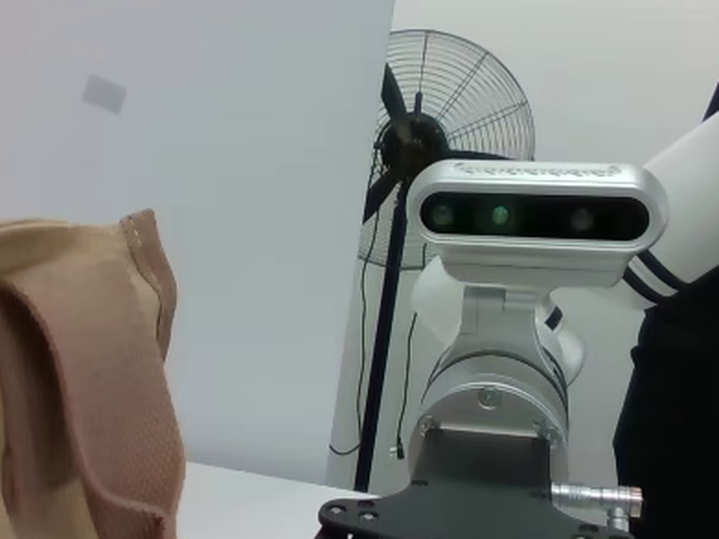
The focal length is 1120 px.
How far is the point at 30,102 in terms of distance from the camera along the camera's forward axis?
85.4 cm

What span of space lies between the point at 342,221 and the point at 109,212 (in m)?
0.184

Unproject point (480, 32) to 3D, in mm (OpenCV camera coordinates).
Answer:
(276, -544, 2608)

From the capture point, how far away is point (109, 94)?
33.49 inches

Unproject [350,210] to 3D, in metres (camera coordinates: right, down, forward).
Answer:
(-0.007, -0.045, 0.862)

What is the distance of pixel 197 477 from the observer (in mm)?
846

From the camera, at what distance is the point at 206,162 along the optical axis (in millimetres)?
858

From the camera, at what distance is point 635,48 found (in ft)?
8.522

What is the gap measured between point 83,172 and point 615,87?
1952 mm

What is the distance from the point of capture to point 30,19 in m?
0.842

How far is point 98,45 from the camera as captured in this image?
2.769ft

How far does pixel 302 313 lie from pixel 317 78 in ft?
0.600

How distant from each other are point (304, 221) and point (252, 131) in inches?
3.14

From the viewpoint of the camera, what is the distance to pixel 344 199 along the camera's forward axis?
860 millimetres

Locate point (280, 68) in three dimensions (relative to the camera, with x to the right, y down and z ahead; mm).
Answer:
(-60, -151, 843)

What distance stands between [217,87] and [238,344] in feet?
0.665

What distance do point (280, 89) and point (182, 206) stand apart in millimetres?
119

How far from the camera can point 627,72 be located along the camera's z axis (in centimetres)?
260.7
